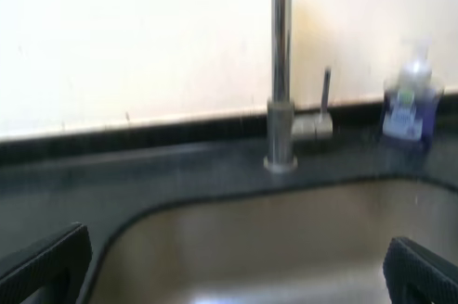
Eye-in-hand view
quick check: the faucet left or right of the tool tip
A: right
B: left
=> A
Advance the TCP 400 millimeters along its approach direction: would it remain short of the faucet?
A: Yes
B: No
=> B
